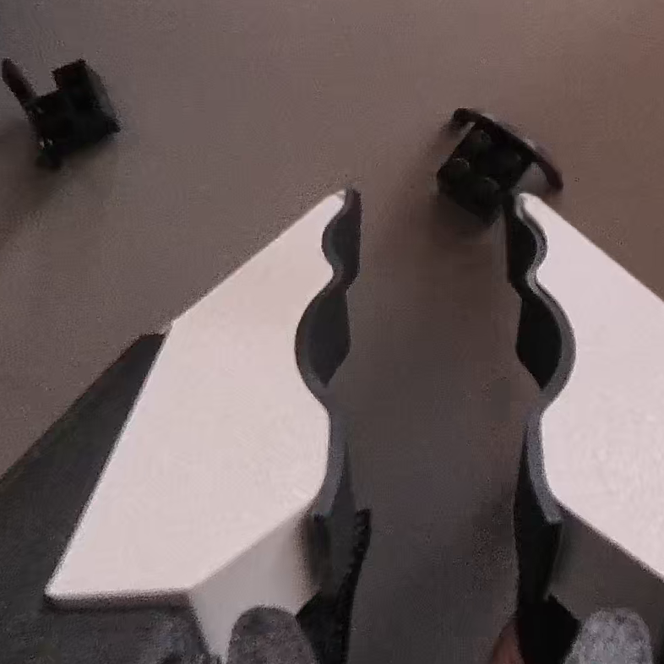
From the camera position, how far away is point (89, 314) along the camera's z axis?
0.178 m

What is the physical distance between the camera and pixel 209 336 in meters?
0.098

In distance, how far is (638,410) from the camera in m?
0.080

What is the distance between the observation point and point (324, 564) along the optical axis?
7.8 centimetres

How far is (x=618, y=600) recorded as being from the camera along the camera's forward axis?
0.067 m

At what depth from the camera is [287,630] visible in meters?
0.064

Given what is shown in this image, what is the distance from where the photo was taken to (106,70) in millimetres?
184

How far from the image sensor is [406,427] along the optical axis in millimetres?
157
